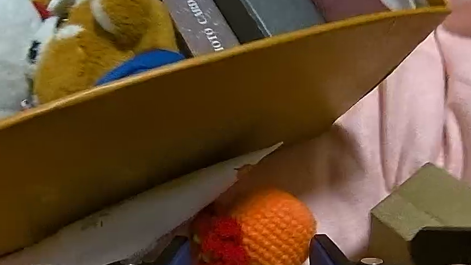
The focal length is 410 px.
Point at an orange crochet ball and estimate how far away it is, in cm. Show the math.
Pixel: (277, 223)
Endpoints: (243, 245), (314, 218)
Size in pixels = √((314 - 243)² + (245 - 218)²) = 76 px
True size ≈ 3.1 cm
Depth = focal length · true size / size in pixels = 410 · 3.1 / 76 = 16.7 cm
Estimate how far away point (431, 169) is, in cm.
17.3
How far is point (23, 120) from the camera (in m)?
0.084
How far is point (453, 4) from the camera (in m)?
0.253
